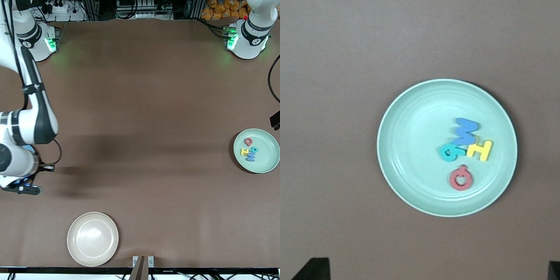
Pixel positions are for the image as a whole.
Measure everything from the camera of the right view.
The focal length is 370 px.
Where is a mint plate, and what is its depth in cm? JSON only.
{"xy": [408, 167], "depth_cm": 55.1}
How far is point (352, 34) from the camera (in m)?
0.53
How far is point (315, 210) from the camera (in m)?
0.59
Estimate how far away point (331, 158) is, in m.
0.57
